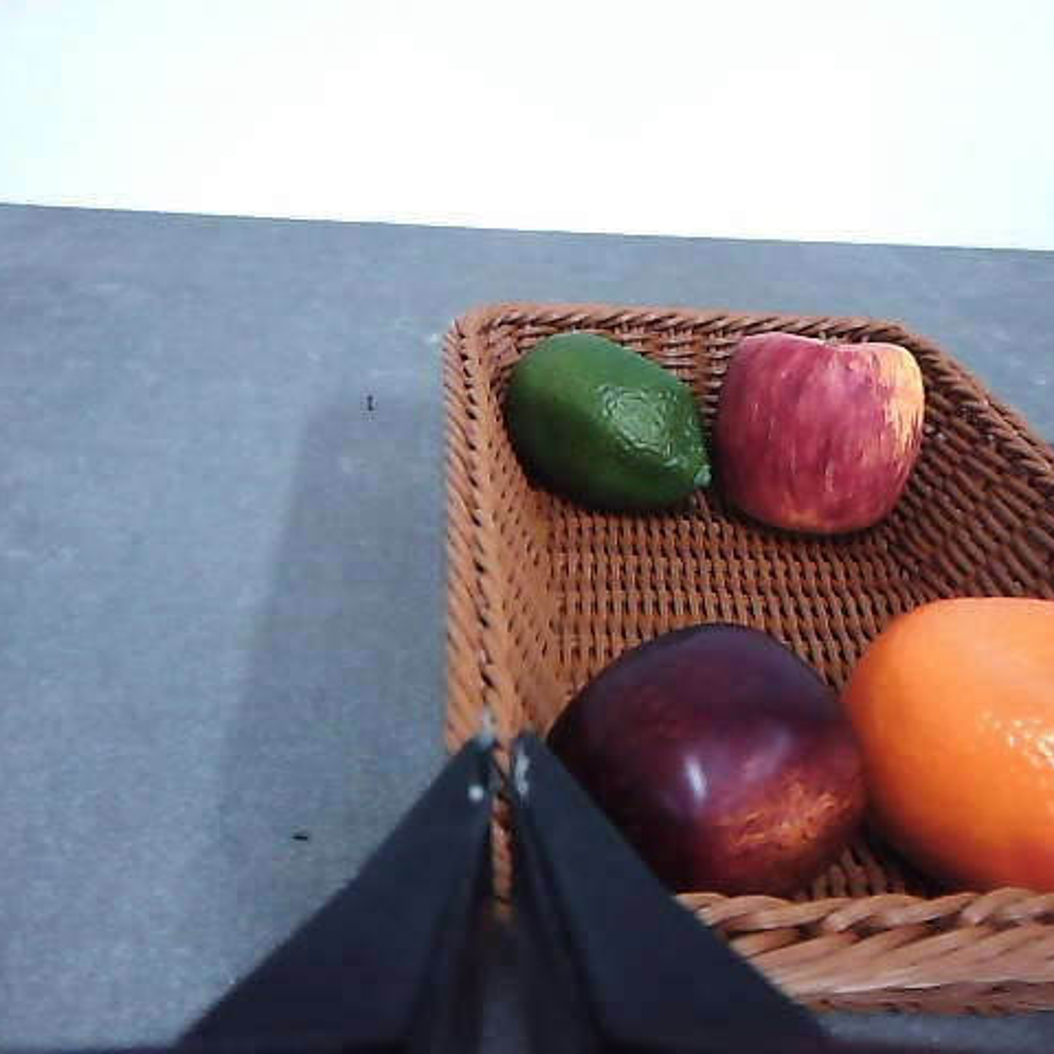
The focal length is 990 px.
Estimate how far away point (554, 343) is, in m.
0.37
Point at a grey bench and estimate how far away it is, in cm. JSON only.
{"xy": [88, 593], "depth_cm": 33.3}
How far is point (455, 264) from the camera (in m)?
0.64
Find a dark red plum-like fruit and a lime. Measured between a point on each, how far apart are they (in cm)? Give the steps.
Dark red plum-like fruit: at (719, 754), depth ≈ 19.7 cm
Lime: at (604, 418), depth ≈ 34.8 cm
Gap across the image ≈ 8.3 cm
Depth gap = 34.8 − 19.7 = 15.1 cm
Distance = √(gap across the image² + depth gap²) = √(8.3² + 15.1²) = 17.2 cm
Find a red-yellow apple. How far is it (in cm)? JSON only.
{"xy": [817, 431], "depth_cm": 33.0}
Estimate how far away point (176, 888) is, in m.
0.24
